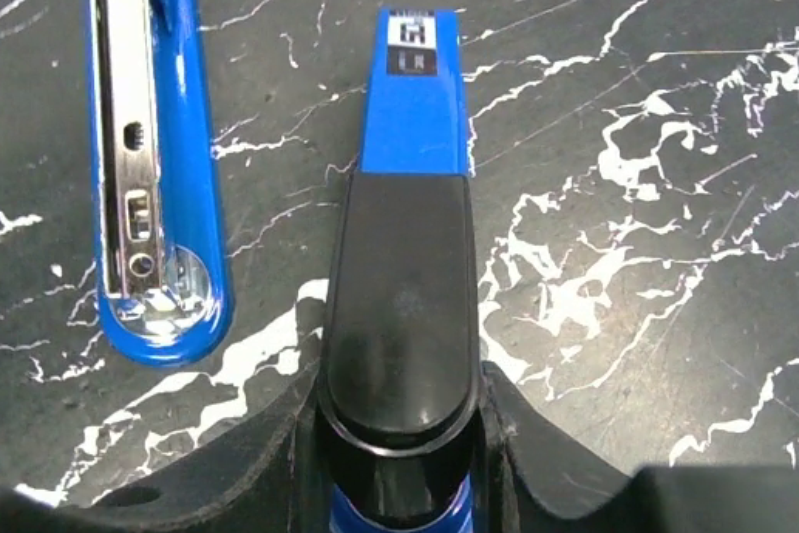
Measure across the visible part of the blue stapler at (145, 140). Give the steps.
True span: about 3.5 cm
Edge pixels: (92, 142), (208, 138)
Span in the image = sqrt((208 - 92)^2 + (142 - 138)^2) = 116 px
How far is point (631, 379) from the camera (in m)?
0.22
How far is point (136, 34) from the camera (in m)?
0.19
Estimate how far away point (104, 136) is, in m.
0.18
